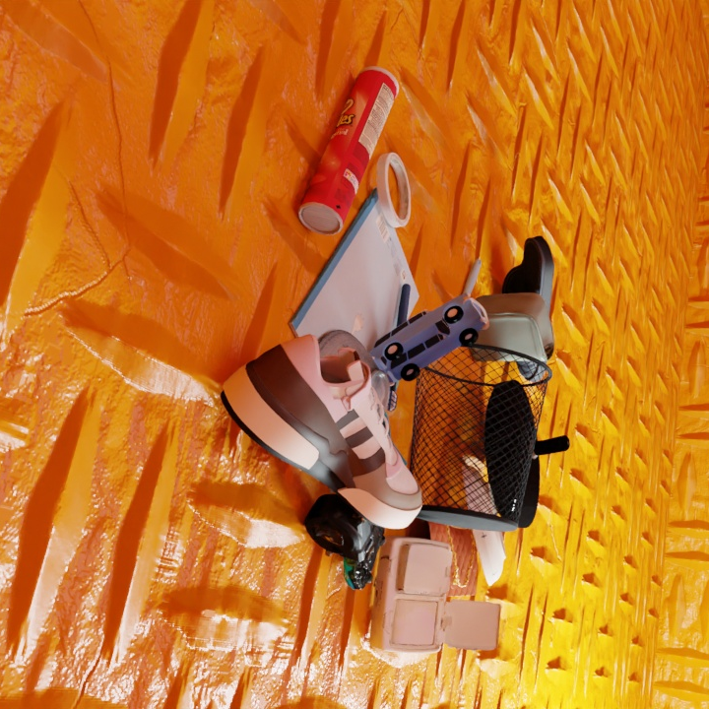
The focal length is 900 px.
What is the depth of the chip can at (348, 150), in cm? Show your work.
Opposite edges: (382, 67), (314, 232)
Actual size across the view ≈ 19.9 cm
Size in the image = √((382 - 314)² + (232 - 67)²) = 178 px
Depth = focal length · actual size / size in the image = 900 · 19.9 / 178 = 100.6 cm
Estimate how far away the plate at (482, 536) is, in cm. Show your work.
Opposite edges: (468, 456), (499, 578)
Actual size across the view ≈ 18.8 cm
Size in the image = √((499 - 468)² + (578 - 456)²) = 126 px
Depth = focal length · actual size / size in the image = 900 · 18.8 / 126 = 134.3 cm
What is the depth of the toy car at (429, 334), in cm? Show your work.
Opposite edges: (376, 368), (482, 305)
Actual size across the view ≈ 14.9 cm
Size in the image = √((482 - 376)² + (368 - 305)²) = 123 px
Depth = focal length · actual size / size in the image = 900 · 14.9 / 123 = 109.0 cm
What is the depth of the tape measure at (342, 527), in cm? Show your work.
Opposite edges: (320, 496), (379, 546)
Actual size across the view ≈ 8.5 cm
Size in the image = √((379 - 320)² + (546 - 496)²) = 77 px
Depth = focal length · actual size / size in the image = 900 · 8.5 / 77 = 99.4 cm
